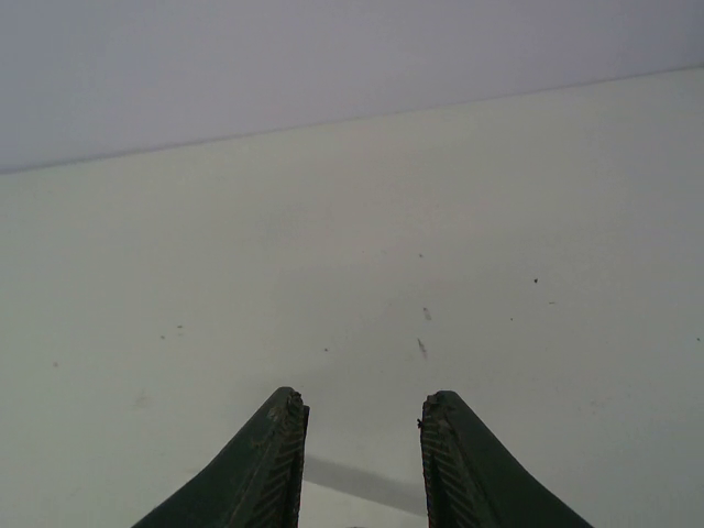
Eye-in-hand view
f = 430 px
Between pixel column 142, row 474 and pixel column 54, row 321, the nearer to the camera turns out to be pixel column 142, row 474.
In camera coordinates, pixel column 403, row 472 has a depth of 5.8cm.
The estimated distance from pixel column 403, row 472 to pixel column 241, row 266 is 26.2cm.
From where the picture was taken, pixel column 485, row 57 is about 34.9cm away.
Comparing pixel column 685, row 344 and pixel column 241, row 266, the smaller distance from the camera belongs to pixel column 685, row 344.
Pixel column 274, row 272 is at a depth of 29.9cm.
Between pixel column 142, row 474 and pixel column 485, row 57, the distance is 37.7cm.
